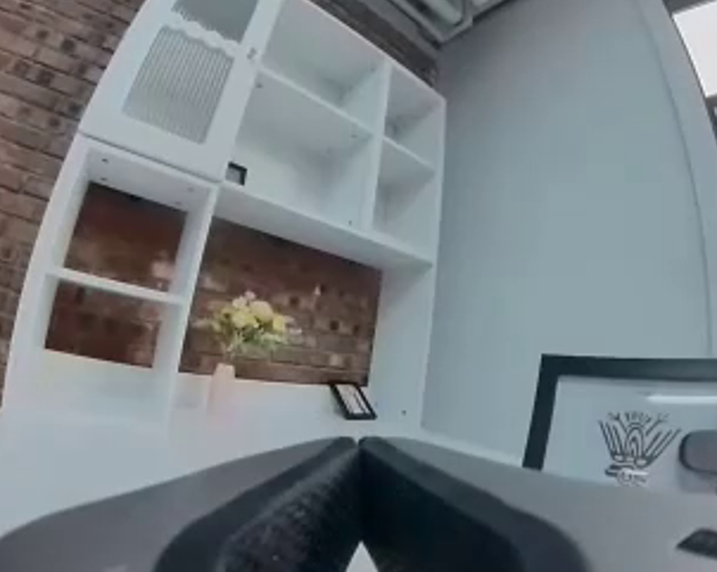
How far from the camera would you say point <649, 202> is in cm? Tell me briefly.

88.6 cm or so.

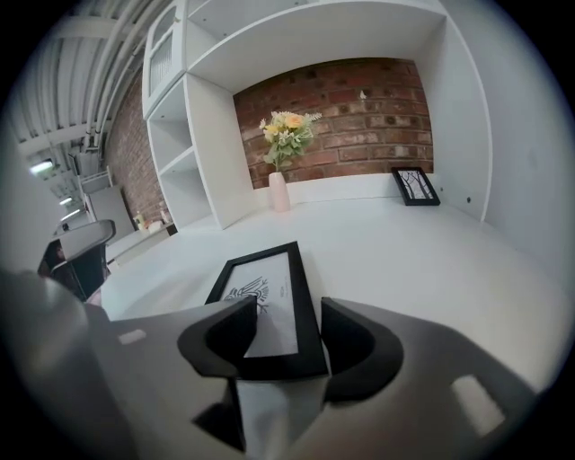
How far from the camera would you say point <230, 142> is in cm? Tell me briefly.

39.5 cm or so.

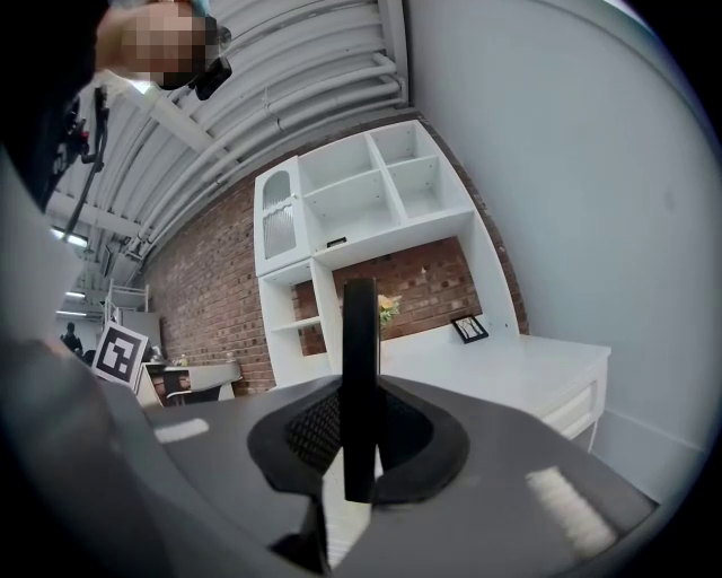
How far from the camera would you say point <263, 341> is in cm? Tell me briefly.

100.2 cm or so.

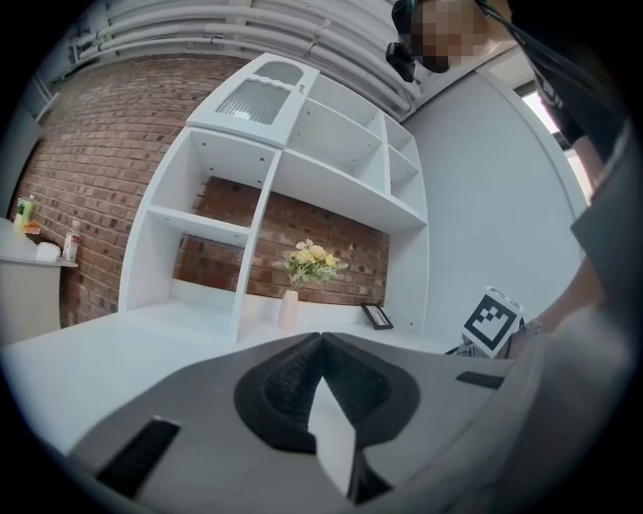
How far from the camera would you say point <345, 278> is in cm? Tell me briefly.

76.5 cm or so.

